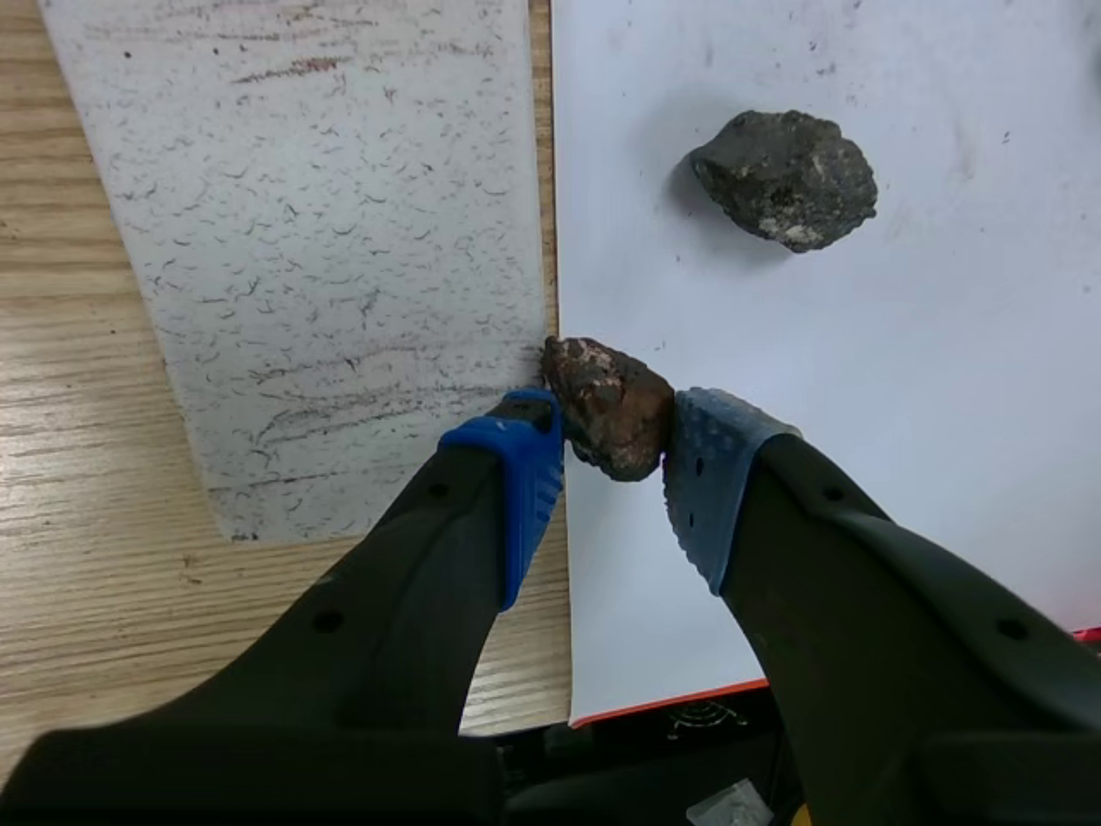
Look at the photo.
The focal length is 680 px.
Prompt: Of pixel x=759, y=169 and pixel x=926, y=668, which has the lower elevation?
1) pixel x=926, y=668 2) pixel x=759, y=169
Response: 2

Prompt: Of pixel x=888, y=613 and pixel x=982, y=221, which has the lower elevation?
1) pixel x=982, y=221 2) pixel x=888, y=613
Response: 1

